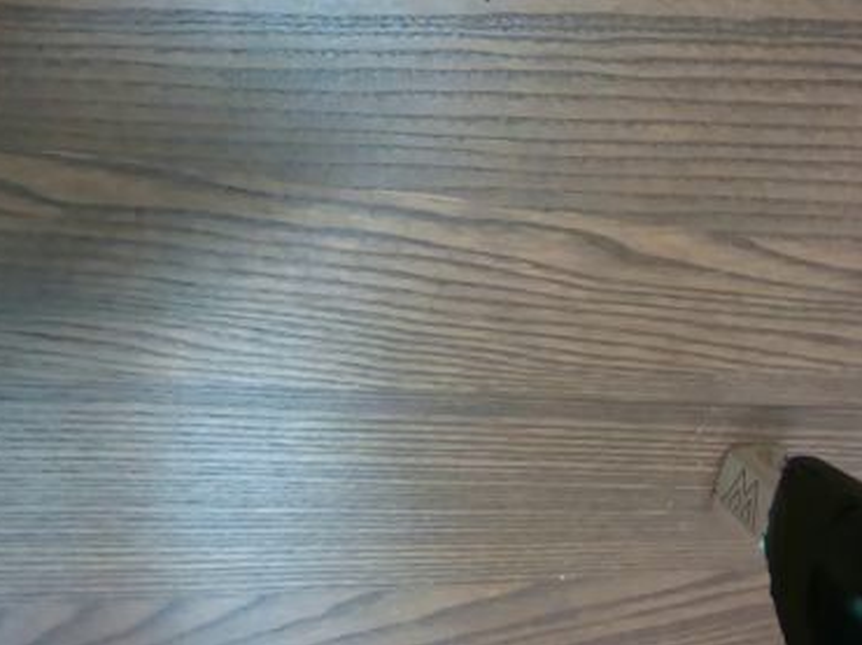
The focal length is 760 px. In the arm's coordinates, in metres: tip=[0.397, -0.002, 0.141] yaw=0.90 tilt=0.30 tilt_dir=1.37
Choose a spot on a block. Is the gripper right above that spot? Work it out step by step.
Block: pixel (744, 492)
Going straight down, the gripper lands at: (230, 189)
Offset right in the image ≈ 0.213 m
Offset up in the image ≈ -0.148 m
Image right, in the arm's axes = (cos(yaw), sin(yaw)) = (cos(0.90), sin(0.90)) = (0.622, 0.783)
Image up, in the arm's axes = (-sin(yaw), cos(yaw)) = (-0.783, 0.622)
Move = offset right · image right + offset up · image up = 0.213 · (0.622, 0.783) + (-0.148) · (-0.783, 0.622) = (0.248, 0.075) m
Target = tip + move = (0.397, -0.002) + (0.248, 0.075) = (0.645, 0.073) m
Length of the move = √(0.248² + 0.075²) = 0.259 m
Lined up (within 0.02 m)? 0.259 ≥ 0.02, so no
